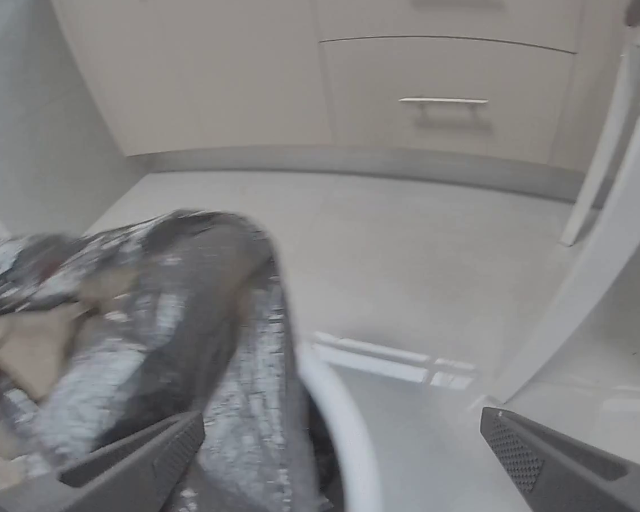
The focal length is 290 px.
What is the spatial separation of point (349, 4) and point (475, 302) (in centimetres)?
54.3

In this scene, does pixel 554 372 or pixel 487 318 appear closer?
pixel 554 372

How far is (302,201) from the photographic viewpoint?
69.5cm

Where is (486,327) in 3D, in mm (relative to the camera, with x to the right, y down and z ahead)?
(252, 107, 394)

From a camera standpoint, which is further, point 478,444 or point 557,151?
point 557,151

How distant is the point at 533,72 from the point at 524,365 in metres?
0.47

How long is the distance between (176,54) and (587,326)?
0.99 meters

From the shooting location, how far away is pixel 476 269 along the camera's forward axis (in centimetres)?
47.2

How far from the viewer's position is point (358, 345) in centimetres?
41.7

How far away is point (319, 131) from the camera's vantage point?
0.62 m

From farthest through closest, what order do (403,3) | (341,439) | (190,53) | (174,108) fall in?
(174,108) → (190,53) → (403,3) → (341,439)

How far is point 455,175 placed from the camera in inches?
25.01

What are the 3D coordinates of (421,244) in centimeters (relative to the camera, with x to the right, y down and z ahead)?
(19.2, -2.2, 53.4)

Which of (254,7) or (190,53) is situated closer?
(254,7)

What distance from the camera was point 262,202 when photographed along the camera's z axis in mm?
724

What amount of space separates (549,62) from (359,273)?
49.7 cm

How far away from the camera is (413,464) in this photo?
290 millimetres

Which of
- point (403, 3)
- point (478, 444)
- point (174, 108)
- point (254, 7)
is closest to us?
point (478, 444)

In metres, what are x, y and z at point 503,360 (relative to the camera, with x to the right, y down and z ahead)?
(0.259, 0.147, 0.354)

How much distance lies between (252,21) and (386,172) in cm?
45.1

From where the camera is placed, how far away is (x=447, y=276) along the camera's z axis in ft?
1.55

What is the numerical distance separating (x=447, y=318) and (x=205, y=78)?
2.351 feet

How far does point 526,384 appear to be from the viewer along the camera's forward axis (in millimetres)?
320
